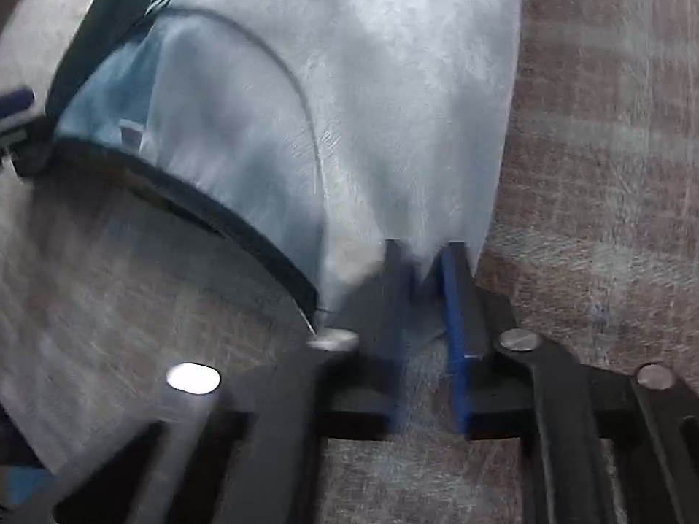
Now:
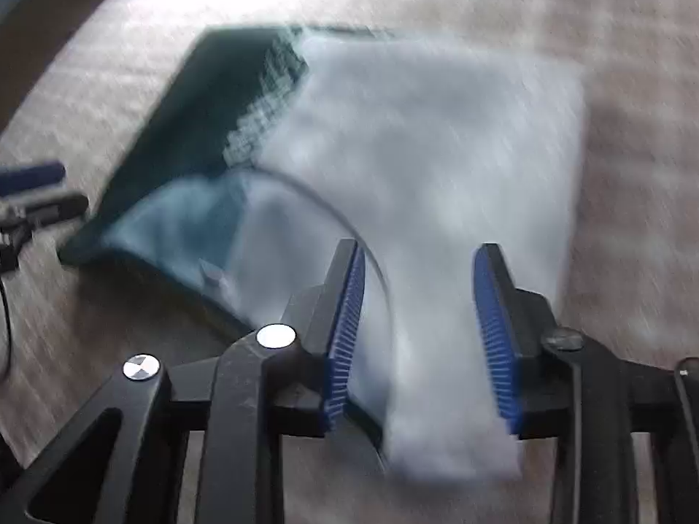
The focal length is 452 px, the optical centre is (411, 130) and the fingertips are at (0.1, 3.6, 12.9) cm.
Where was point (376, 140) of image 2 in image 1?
out of view
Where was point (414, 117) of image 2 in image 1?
out of view
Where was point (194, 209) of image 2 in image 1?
[120, 72]
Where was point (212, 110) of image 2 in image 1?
out of view
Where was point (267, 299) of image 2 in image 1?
[183, 140]
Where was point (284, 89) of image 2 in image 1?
out of view
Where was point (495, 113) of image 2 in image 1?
out of view
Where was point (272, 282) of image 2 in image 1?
[187, 120]
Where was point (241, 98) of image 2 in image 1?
out of view
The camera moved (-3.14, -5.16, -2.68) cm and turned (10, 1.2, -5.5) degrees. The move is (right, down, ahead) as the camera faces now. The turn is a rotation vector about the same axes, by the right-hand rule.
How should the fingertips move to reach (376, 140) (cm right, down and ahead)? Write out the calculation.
Match in image 1: out of view, so can't triangulate
Depth ≈ 23.0 cm
Right of the camera = (x − centre x) × depth ÷ focal length = (376 − 411) × 23.0 ÷ 452 = -1.8 cm
Down from the camera = (y − centre y) × depth ÷ focal length = (140 − 130) × 23.0 ÷ 452 = 0.5 cm
Offset = (right, down, depth) − fingertips = (-1.8, 0.5, 23.0) − (0.1, 3.6, 12.9) = (-1.9, -3.1, 10.1) cm
Between the fingers? no
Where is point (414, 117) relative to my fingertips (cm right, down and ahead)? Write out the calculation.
Match in image 1: out of view, so can't triangulate
Depth ≈ 23.4 cm
Right of the camera = (x − centre x) × depth ÷ focal length = (414 − 411) × 23.4 ÷ 452 = 0.2 cm
Down from the camera = (y − centre y) × depth ÷ focal length = (117 − 130) × 23.4 ÷ 452 = -0.7 cm
Offset = (right, down, depth) − fingertips = (0.2, -0.7, 23.4) − (0.1, 3.6, 12.9) = (0.1, -4.3, 10.5) cm
Between the fingers? no
